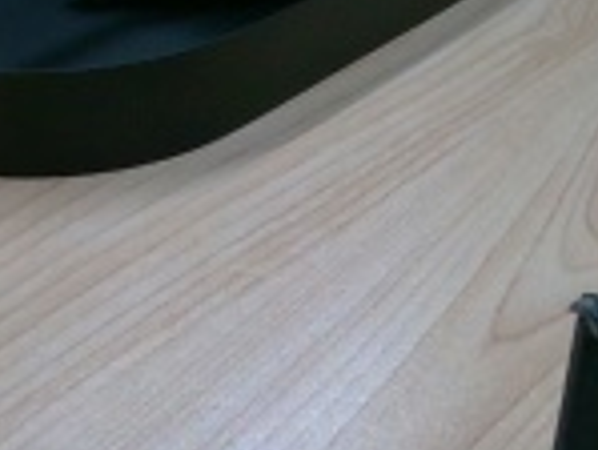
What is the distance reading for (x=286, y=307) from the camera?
7.58 inches

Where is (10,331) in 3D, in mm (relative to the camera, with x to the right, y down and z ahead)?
(-62, 23, 180)

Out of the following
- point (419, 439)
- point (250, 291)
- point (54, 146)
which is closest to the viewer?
point (419, 439)

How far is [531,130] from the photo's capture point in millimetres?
256

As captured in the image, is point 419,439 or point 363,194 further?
point 363,194

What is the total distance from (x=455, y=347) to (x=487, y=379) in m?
0.010

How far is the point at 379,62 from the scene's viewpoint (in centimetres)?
28.4

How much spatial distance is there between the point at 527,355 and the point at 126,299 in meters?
0.085

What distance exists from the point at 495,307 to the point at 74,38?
16.8cm

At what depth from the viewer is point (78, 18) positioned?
0.300 meters

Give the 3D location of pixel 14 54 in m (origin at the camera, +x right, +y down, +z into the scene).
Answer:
(-0.094, -0.056, 0.279)

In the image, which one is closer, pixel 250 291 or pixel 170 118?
pixel 250 291

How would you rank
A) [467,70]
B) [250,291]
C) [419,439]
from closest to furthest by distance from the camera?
[419,439] → [250,291] → [467,70]

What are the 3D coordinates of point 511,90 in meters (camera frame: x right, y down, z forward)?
(0.060, -0.039, 0.274)

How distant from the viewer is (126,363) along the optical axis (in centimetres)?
17.6

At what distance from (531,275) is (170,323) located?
0.267ft

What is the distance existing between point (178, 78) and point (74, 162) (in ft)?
0.114

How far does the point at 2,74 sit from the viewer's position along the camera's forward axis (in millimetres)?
207

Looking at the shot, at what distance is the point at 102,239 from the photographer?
20.7cm

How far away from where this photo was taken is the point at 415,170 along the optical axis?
238mm

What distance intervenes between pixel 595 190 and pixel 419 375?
0.083m

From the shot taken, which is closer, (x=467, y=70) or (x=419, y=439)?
(x=419, y=439)

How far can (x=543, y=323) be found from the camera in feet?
0.638
